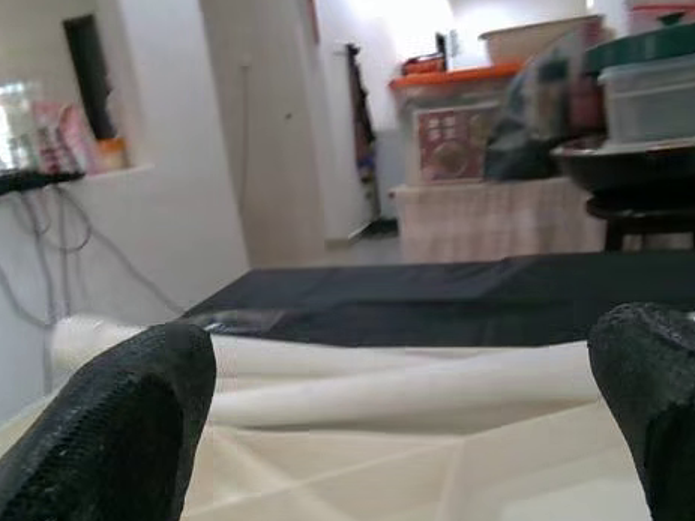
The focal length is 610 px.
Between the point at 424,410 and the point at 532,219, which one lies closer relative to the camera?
the point at 424,410

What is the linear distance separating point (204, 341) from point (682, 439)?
69 millimetres

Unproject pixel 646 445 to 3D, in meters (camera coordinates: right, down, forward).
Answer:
(0.041, 0.025, 0.081)

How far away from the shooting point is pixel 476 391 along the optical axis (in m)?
0.330

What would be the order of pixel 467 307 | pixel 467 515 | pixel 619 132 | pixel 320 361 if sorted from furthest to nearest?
pixel 619 132, pixel 467 307, pixel 320 361, pixel 467 515

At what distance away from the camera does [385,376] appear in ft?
1.159

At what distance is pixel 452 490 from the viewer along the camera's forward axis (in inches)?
10.96

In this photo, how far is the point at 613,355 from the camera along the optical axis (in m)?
0.093

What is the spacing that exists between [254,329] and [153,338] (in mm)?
522

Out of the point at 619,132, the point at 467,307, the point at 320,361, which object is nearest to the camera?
the point at 320,361

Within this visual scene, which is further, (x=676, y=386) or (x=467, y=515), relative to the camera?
(x=467, y=515)

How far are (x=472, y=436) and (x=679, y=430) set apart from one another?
0.249 m

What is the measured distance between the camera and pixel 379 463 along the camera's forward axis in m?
0.304

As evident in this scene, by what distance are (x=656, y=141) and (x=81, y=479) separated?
3.511 ft

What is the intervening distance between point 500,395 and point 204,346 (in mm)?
259

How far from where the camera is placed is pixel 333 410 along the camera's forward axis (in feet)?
1.127

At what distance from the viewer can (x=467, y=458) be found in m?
0.300

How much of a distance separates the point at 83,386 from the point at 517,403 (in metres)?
0.283

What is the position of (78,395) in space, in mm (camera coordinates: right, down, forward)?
(-31, 16, 71)

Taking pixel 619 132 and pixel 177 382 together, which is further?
pixel 619 132

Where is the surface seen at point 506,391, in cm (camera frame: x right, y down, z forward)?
(8.6, 7.1, 32.6)

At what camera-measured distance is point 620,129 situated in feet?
3.331

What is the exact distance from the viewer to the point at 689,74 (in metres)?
0.940
